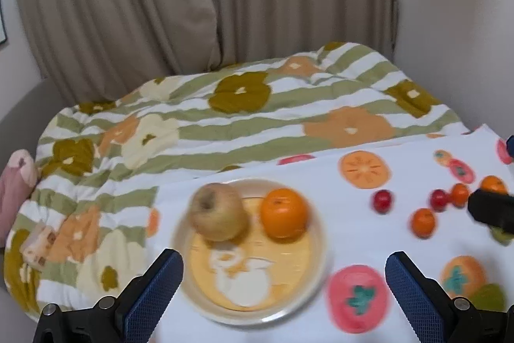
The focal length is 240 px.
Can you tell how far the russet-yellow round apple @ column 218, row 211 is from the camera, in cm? Somewhere near 26 cm.
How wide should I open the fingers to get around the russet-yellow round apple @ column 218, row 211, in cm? It's about 7 cm across.
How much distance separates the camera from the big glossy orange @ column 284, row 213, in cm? The big glossy orange @ column 284, row 213 sits about 27 cm away.
